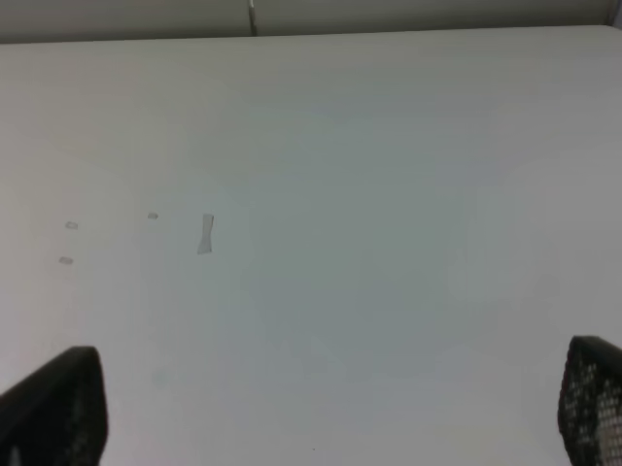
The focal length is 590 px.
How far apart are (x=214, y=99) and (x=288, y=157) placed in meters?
0.114

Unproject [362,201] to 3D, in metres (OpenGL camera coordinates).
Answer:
(0.039, 0.026, -0.473)

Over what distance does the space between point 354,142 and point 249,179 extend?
0.100 m

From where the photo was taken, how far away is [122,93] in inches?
22.82

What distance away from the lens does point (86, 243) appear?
0.451 m

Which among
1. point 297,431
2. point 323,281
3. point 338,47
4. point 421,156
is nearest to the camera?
point 297,431

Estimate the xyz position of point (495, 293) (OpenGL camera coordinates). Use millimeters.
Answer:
(126, -42, -411)

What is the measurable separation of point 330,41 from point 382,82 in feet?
0.297

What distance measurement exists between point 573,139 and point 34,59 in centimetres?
54.1

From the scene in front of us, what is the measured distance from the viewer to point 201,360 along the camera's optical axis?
0.383 metres

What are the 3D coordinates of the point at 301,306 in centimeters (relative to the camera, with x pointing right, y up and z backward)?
(-0.8, -5.0, -40.8)

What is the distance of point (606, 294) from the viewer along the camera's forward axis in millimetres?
408

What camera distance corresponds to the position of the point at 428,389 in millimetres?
365

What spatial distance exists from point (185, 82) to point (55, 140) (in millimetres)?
135

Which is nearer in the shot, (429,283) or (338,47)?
(429,283)

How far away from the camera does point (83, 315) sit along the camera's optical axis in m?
0.409

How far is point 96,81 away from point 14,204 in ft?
0.577

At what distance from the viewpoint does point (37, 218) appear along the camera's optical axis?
469 millimetres

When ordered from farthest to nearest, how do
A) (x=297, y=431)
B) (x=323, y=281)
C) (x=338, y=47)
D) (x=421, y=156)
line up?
(x=338, y=47)
(x=421, y=156)
(x=323, y=281)
(x=297, y=431)

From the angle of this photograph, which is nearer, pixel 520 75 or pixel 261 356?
pixel 261 356

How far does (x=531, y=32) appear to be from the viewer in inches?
24.69

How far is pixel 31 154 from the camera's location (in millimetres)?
521

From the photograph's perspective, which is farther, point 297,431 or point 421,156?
point 421,156
